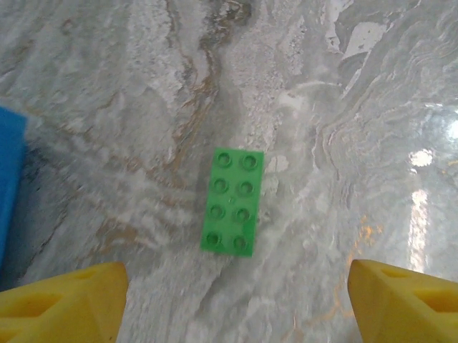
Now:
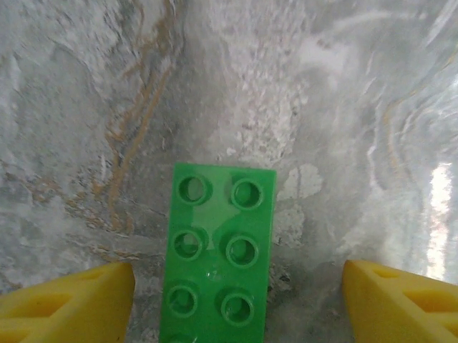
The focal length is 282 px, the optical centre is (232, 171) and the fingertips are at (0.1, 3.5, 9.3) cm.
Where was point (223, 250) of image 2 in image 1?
[236, 189]
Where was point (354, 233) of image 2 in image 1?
[304, 190]
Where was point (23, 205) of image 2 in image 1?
[121, 173]
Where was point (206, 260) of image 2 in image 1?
[228, 194]
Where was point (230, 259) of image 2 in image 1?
[240, 193]
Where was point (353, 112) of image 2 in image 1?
[304, 129]
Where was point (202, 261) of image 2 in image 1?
[226, 194]
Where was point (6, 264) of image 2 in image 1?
[108, 206]
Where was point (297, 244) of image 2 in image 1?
[274, 196]
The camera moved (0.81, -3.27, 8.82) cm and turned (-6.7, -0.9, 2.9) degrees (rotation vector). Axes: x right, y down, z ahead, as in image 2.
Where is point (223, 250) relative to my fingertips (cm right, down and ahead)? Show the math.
Same point in image 1: (236, 189)
Lens distortion: small
With the camera's turn undone = (236, 189) rotated by (6.7, 0.9, -2.9) degrees = (241, 156)
Shift in y = 156 − 250 = -94 px
Pixels from centre = 156 − 171 = -15 px
Depth = (focal length × move down − pixels from centre × move ahead) / shift = (282 × (-3.27) − (-15) × 8.82) / (-94) = (-922.14 − (-132.3)) / (-94) = -789.84 / (-94) = 8.4 cm
Right of the camera = (x − centre x) × depth / focal length = (223 − 232) × 8.4 / 282 = -0.3 cm
Down from the camera = (y − centre y) × depth / focal length = (250 − 171) × 8.4 / 282 = 2.4 cm
Offset = (right, down, depth) − fingertips = (-0.3, 2.4, 8.4) − (0.1, 3.5, 9.3) = (-0.4, -1.1, -0.9) cm
Between the fingers? maybe
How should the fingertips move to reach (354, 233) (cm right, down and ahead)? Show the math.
Same point in image 1: (304, 190)
Lens distortion: small
With the camera's turn undone = (304, 190) rotated by (6.7, 0.9, -2.9) degrees = (309, 153)
Shift in y = 153 − 233 = -80 px
Pixels from centre = 153 − 171 = -18 px
Depth = (focal length × move down − pixels from centre × move ahead) / shift = (282 × (-3.27) − (-18) × 8.82) / (-80) = (-922.14 − (-158.76)) / (-80) = -763.38 / (-80) = 9.5 cm
Right of the camera = (x − centre x) × depth / focal length = (354 − 232) × 9.5 / 282 = 4.1 cm
Down from the camera = (y − centre y) × depth / focal length = (233 − 171) × 9.5 / 282 = 2.1 cm
Offset = (right, down, depth) − fingertips = (4.1, 2.1, 9.5) − (0.1, 3.5, 9.3) = (4.0, -1.4, 0.2) cm
Between the fingers? maybe
